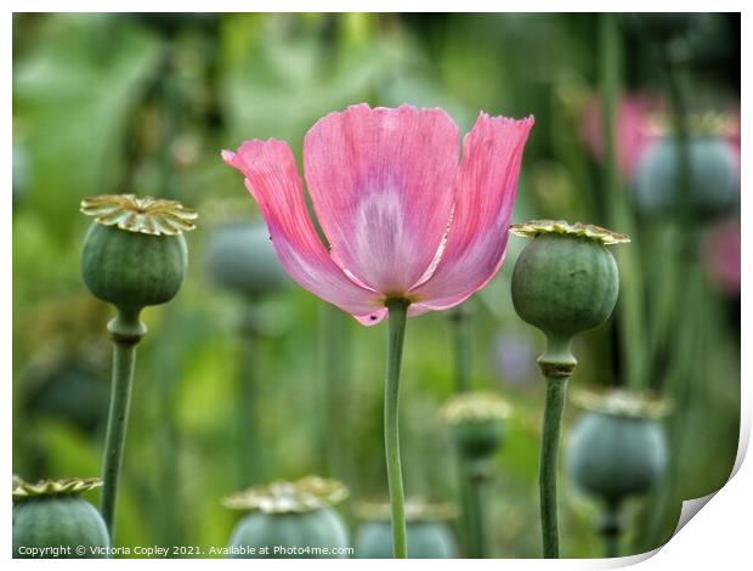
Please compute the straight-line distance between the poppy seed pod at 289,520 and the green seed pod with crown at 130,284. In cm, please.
14.0cm.

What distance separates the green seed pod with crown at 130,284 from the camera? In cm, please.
65.0cm.

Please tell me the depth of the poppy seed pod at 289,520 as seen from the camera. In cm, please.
74.7cm.

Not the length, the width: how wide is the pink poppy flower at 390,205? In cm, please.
8.2cm.

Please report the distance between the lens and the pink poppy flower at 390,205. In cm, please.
64.3cm.

